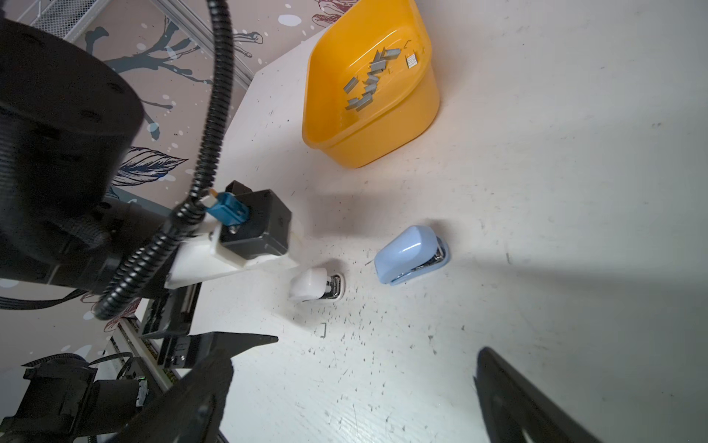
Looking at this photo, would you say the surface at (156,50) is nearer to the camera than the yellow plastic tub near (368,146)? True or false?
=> false
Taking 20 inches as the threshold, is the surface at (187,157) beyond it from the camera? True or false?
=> true
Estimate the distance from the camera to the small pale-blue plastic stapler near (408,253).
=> 7.6 inches
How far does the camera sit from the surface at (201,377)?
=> 3.0 inches
